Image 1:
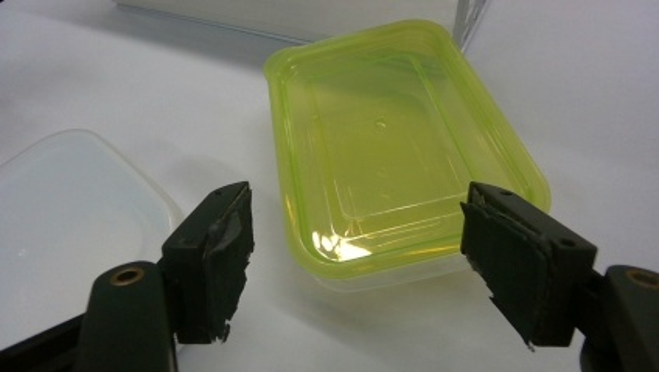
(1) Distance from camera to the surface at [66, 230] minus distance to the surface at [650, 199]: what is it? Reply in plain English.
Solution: 4.8 cm farther.
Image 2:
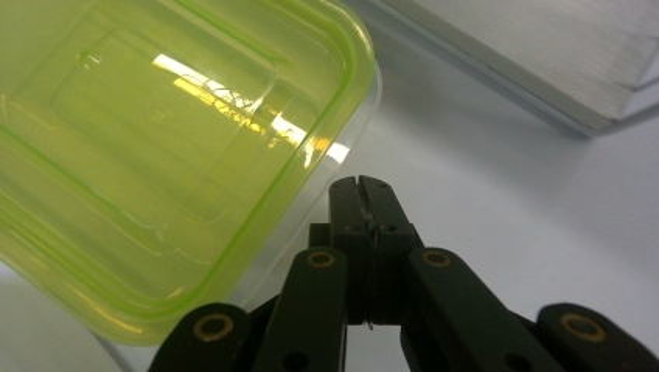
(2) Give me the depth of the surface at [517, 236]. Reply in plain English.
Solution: The depth is 14.0 cm.
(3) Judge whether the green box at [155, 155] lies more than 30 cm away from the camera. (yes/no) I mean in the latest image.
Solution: No.
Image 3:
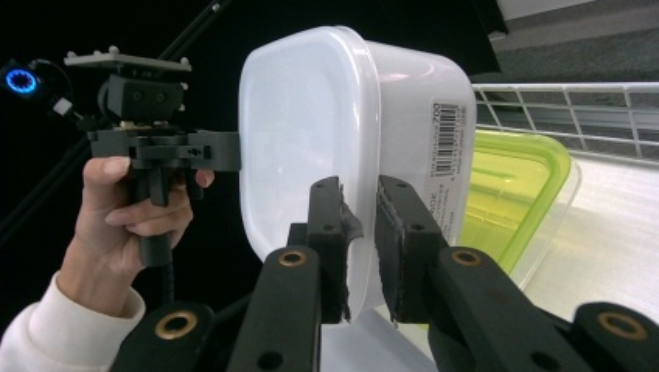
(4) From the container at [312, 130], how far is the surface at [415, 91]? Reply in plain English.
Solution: Approximately 4.7 cm.
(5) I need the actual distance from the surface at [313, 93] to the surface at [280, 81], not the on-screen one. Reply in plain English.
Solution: Looks like 3.5 cm.
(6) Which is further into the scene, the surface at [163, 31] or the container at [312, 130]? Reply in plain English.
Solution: It's the surface at [163, 31].
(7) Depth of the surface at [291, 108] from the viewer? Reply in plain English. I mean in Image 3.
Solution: 16.3 cm, roughly.
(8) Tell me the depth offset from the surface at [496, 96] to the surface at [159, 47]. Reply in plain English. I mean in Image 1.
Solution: About 10.0 cm further away.
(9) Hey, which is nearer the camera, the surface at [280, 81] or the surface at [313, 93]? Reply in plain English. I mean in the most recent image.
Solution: It looks like the surface at [313, 93] is nearer.
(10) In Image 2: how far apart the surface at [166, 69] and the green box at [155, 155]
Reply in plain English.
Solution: Around 4.1 cm.
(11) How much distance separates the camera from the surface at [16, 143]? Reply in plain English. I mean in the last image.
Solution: Estimated at 88.1 cm.
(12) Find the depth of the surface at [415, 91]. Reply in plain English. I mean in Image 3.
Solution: 12.9 cm or so.
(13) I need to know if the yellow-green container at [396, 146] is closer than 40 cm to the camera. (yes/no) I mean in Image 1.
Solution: Yes.
